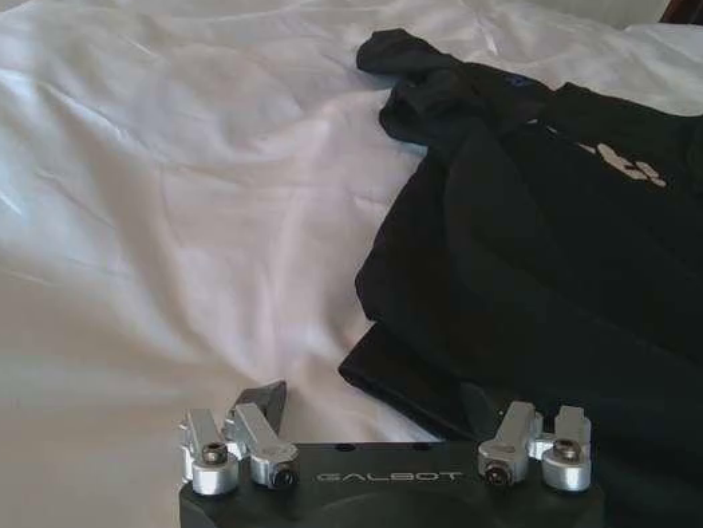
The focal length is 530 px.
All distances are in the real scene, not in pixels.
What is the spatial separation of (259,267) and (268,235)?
27 millimetres

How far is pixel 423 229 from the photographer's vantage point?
300mm

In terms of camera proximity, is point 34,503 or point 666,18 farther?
point 666,18

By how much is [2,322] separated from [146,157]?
14.3 centimetres

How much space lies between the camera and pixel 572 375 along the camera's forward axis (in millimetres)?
234

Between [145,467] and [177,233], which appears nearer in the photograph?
[145,467]

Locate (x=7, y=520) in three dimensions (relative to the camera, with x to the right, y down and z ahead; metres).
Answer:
(-0.088, 0.066, 0.132)

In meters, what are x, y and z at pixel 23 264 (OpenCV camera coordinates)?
(-0.132, 0.000, 0.210)

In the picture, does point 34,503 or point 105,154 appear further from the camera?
point 105,154

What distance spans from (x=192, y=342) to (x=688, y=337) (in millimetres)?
265

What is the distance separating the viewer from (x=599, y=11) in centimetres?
330.1

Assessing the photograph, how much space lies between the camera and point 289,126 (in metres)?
0.385

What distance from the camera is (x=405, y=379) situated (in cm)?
21.3

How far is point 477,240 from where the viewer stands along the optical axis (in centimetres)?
30.0

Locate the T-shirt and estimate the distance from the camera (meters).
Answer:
[557, 256], 0.315 meters

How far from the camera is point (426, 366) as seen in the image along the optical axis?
224mm

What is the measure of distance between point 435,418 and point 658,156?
47.6 centimetres

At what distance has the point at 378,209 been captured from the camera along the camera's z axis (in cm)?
31.8
